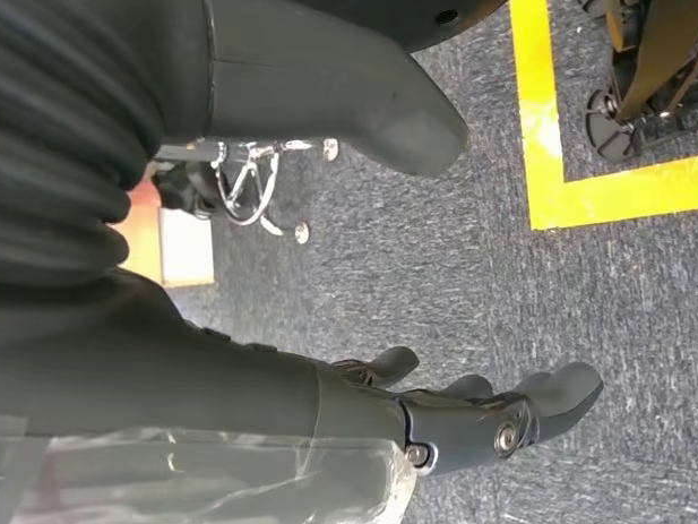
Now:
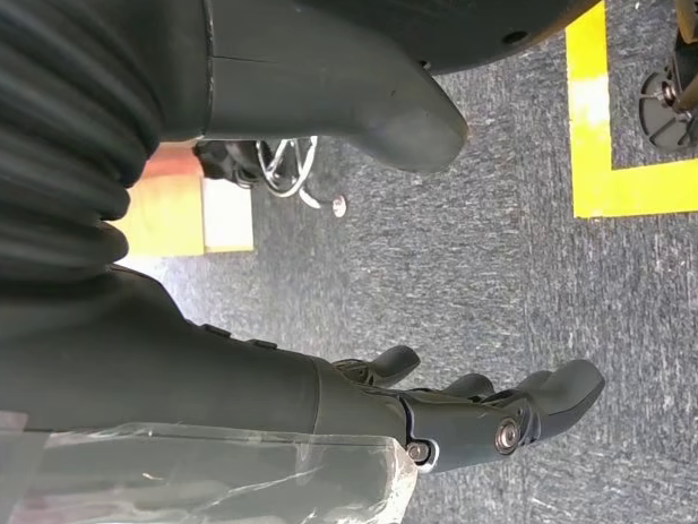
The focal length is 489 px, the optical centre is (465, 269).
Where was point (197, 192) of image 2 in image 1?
[154, 225]
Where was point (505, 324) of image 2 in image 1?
[470, 339]
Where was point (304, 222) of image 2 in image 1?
[266, 250]
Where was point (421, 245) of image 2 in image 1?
[384, 266]
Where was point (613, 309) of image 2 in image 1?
[573, 316]
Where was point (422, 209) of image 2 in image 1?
[384, 231]
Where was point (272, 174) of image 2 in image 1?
[232, 204]
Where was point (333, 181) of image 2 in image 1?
[294, 208]
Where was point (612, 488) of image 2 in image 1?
[582, 495]
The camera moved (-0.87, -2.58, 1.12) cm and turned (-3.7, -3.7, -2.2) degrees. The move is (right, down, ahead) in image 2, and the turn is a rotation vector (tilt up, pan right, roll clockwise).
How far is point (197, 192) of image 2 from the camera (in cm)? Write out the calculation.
Match in image 1: (154, 225)
Lens distortion: small
With the camera's turn undone = (154, 225) rotated by (3.7, 3.7, 2.2) degrees = (197, 184)
Shift in y = 184 − 192 = -8 px, too small to triangulate
Depth by eye ≈ 153.9 cm
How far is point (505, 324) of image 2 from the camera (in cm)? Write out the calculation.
Match in image 1: (470, 339)
Lens distortion: small
With the camera's turn undone = (470, 339) rotated by (3.7, 3.7, 2.2) degrees = (499, 308)
Shift in y = 308 − 324 = -16 px
Pixels from centre = 308 − 269 = 39 px
Depth = (focal length × move down − pixels from centre × move ahead) / shift = (489 × (-2.58) − 39 × 1.12) / (-16) = (-1261.62 − 43.68) / (-16) = -1305.3 / (-16) = 81.6 cm
